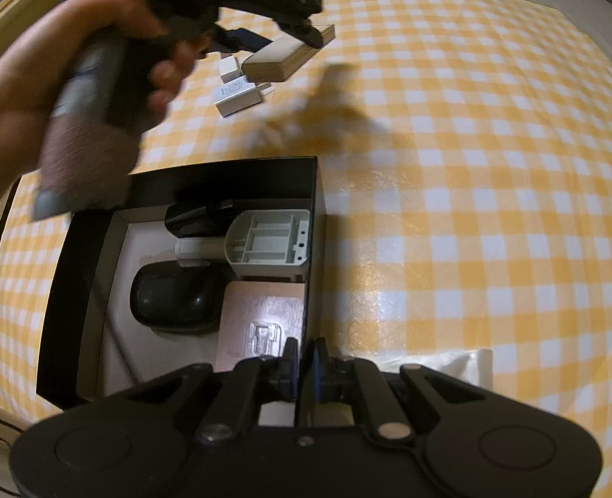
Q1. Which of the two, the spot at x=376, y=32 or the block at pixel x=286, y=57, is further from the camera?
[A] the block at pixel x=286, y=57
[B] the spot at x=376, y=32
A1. B

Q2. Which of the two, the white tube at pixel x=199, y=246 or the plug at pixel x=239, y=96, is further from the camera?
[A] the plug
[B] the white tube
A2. A

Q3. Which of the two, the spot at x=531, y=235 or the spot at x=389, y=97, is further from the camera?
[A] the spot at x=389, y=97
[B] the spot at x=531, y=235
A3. A

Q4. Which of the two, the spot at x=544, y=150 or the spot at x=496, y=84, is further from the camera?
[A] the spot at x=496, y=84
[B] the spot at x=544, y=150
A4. A

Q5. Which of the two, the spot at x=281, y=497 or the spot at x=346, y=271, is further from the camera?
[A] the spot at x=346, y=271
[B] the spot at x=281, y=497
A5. A

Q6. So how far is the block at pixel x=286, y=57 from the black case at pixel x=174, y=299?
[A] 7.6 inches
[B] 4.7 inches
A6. A

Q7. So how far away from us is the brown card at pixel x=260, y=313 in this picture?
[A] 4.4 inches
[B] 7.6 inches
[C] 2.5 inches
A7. B

